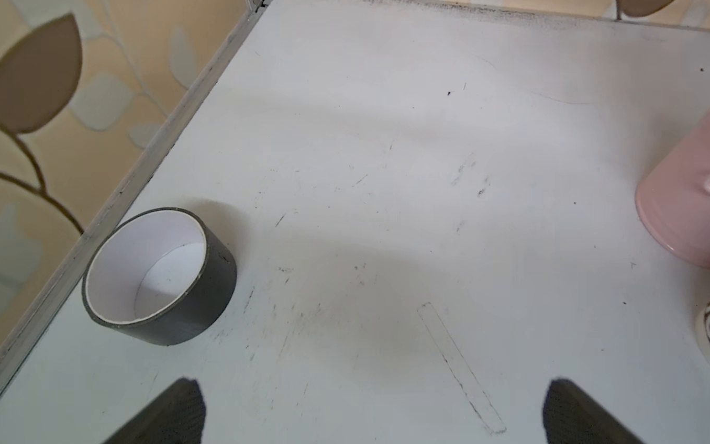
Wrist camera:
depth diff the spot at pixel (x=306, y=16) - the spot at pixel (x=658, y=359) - 23 cm.
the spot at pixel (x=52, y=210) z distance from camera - 36 cm.
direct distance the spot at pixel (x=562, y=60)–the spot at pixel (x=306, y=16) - 33 cm.
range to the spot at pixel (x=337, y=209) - 32 cm.
